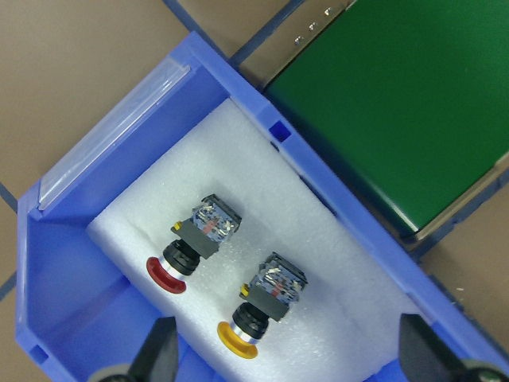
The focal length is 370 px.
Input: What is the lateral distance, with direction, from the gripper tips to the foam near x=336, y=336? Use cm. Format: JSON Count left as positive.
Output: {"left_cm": -5.4}
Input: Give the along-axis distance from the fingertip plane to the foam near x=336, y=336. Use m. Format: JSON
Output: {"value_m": 0.145}
